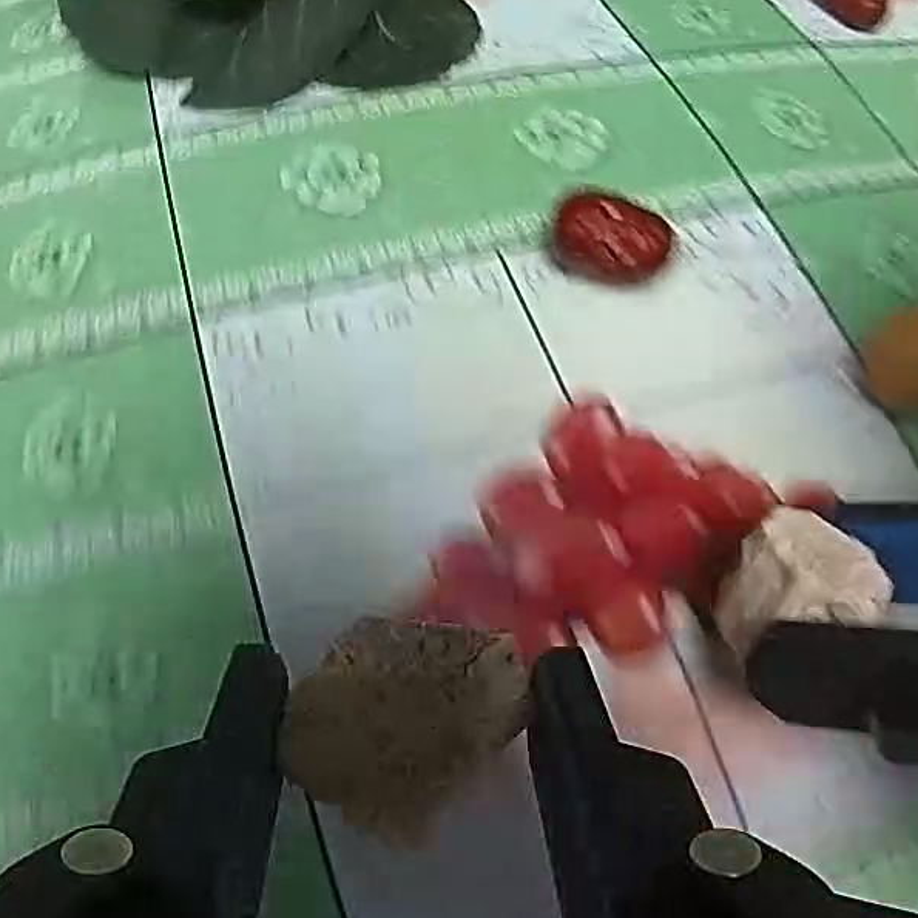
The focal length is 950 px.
<question>To put the red date at x=611, y=235 at the brown rough chunk at x=398, y=732, which way in the frame must it move? Answer with up or down.</question>
<answer>down</answer>
<question>Is the width of the brown rough chunk at x=398, y=732 smaller than 0.5 in?</question>
<answer>no</answer>
<question>On the image's horizontal axis, does the brown rough chunk at x=398, y=732 fall left or right of the red date at x=611, y=235?</question>
<answer>left</answer>
<question>to bring the brown rough chunk at x=398, y=732 to the red date at x=611, y=235, closer to camera or farther from camera?</question>
<answer>farther</answer>
